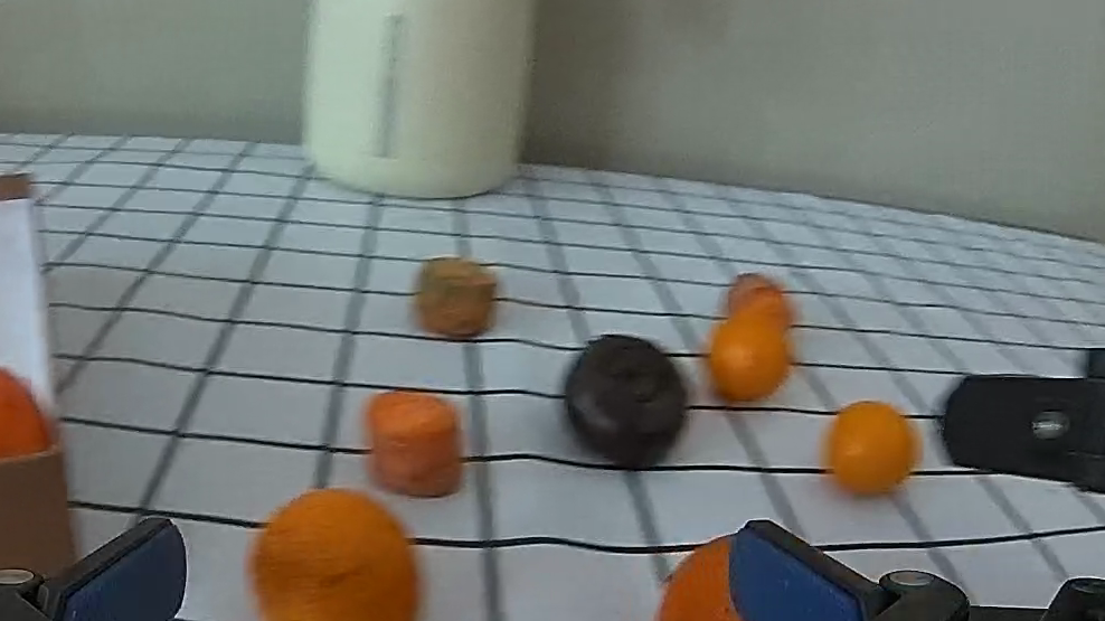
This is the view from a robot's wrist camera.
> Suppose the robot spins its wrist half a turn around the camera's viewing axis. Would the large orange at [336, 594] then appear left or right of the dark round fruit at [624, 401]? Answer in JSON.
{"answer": "right"}
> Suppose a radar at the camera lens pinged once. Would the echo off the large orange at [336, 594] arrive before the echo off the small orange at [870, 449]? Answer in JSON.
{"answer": "yes"}
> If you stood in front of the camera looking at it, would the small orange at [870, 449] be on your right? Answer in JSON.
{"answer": "no"}
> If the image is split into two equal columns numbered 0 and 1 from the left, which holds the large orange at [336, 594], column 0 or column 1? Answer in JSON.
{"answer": "column 0"}
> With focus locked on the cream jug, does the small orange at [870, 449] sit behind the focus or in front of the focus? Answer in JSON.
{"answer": "in front of the focus"}
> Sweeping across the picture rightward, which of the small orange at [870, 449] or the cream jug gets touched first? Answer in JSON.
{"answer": "the cream jug"}
